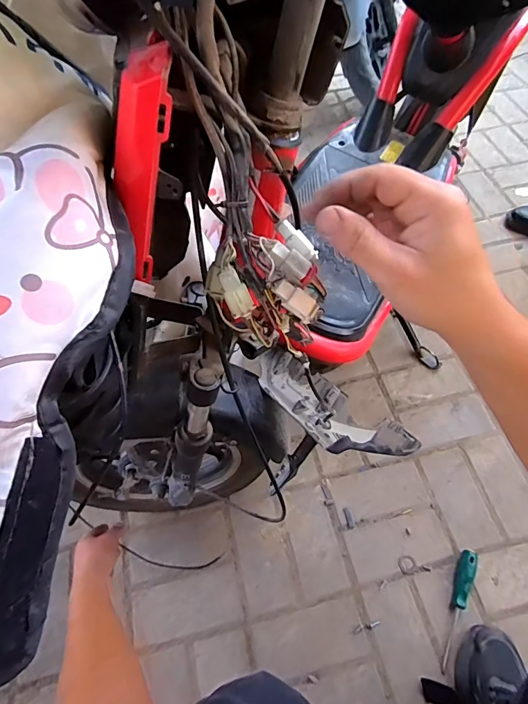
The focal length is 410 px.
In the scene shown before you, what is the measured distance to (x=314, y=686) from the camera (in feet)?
2.152

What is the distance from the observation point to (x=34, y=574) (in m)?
0.240

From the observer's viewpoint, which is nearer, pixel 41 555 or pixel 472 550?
pixel 41 555

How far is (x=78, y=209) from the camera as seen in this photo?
0.756 feet

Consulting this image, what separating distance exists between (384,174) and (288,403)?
38.8 centimetres

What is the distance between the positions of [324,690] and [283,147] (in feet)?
2.565

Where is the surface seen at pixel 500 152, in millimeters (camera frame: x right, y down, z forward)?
(771, -650, 1327)

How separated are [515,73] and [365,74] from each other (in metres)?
0.653

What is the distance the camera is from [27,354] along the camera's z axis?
8.34 inches

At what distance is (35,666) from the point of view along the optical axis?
687 millimetres

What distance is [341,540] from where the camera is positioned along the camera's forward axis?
0.770 metres

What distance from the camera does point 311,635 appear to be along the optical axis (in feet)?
2.287

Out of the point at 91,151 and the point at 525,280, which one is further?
the point at 525,280

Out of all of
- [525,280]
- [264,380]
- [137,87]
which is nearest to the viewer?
[137,87]

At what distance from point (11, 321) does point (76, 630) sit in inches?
16.30

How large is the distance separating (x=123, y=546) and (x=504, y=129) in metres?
1.663

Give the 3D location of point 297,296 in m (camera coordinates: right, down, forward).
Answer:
(0.024, -0.040, 0.293)

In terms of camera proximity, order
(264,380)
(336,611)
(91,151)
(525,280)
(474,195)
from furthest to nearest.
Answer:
(474,195) > (525,280) > (336,611) > (264,380) > (91,151)

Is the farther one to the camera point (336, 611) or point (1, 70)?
point (336, 611)

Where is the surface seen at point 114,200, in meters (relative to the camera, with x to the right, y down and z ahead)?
(-0.100, -0.102, 0.273)

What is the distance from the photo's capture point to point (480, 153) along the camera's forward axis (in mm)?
1335

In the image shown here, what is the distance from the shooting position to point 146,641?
2.260 ft

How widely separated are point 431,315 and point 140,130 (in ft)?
0.683
